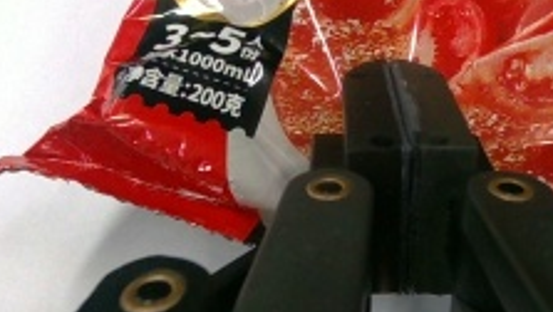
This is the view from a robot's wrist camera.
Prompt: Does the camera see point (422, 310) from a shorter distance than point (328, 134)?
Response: no

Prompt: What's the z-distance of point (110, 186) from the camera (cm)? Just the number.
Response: 10.9

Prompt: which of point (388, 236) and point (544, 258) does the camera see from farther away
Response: point (388, 236)

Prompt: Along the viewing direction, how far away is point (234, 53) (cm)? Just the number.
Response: 11.9

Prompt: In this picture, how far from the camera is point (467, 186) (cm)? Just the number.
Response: 7.4

